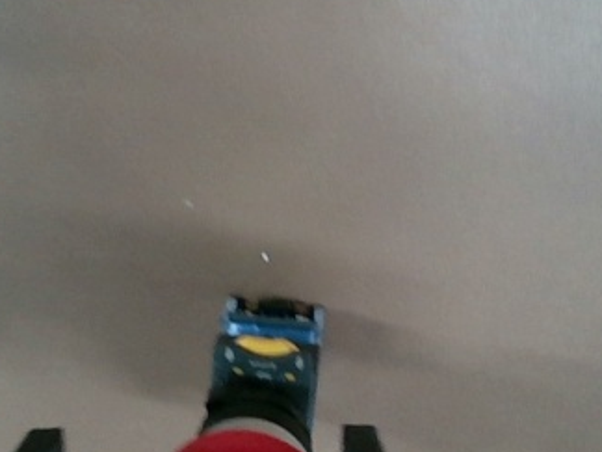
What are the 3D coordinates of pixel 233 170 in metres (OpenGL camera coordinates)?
(-0.020, 0.016, -0.209)

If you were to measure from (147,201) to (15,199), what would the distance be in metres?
0.04

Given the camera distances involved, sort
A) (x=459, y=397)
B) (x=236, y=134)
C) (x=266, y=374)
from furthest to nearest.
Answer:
(x=459, y=397) → (x=236, y=134) → (x=266, y=374)

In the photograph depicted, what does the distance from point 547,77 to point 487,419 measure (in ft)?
0.35

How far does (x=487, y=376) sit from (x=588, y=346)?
0.03m

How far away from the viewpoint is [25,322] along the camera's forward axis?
9.03 inches

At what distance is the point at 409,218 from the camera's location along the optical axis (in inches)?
8.32

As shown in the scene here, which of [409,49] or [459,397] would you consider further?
[459,397]

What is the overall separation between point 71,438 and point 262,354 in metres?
0.10

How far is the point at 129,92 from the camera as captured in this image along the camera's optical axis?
0.663 feet

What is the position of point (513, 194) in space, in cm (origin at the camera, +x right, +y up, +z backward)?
(6.0, 0.9, -20.8)

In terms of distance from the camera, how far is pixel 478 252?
21.4 cm

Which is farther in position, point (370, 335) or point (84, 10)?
point (370, 335)

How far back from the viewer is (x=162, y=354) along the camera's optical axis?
0.757 ft

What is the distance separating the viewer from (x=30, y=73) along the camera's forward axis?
201 mm

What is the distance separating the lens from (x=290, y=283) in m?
0.22

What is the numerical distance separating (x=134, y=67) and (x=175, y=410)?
0.367ft

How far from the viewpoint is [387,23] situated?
0.633ft

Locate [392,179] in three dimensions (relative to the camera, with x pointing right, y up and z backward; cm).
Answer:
(2.6, 1.3, -20.8)

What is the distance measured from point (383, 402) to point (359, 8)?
121 mm

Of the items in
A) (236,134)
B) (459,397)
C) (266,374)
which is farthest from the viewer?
(459,397)

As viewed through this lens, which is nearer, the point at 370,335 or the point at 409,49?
the point at 409,49

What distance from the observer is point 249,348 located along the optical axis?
0.613ft
